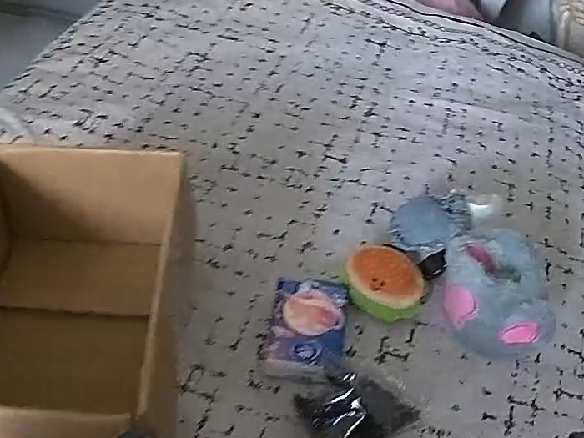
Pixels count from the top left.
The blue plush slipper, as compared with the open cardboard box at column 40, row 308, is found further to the right in the image.
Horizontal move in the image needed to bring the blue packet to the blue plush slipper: right.
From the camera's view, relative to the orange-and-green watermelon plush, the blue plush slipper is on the right.
